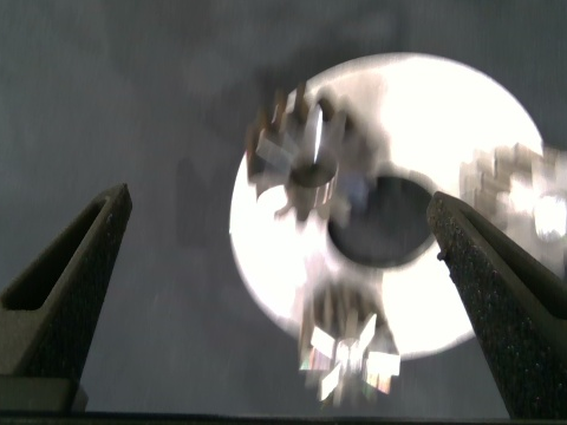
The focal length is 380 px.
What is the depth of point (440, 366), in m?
0.20
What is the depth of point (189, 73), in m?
0.17
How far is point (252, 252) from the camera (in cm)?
18.2
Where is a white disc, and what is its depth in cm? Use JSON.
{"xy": [432, 111], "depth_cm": 15.3}
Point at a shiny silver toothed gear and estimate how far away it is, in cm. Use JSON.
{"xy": [310, 154], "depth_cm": 12.1}
